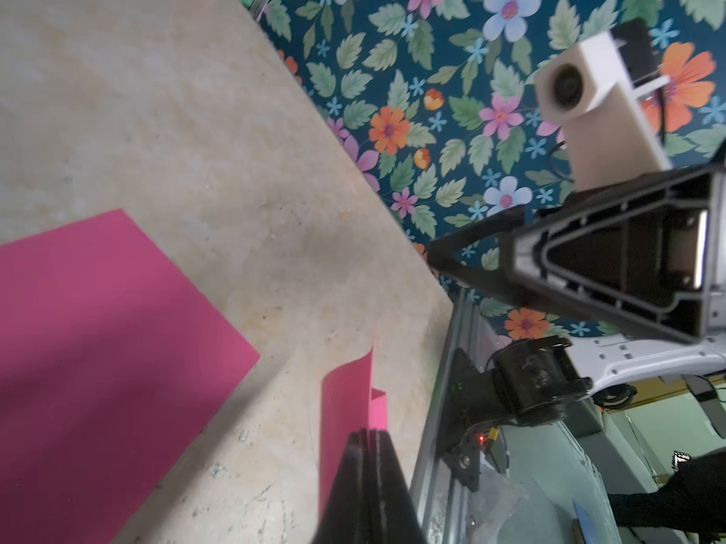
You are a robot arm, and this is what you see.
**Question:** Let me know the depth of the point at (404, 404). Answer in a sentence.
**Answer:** The estimated depth of the point at (404, 404) from the camera is 0.354 m.

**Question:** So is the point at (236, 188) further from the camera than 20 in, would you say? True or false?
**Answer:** false

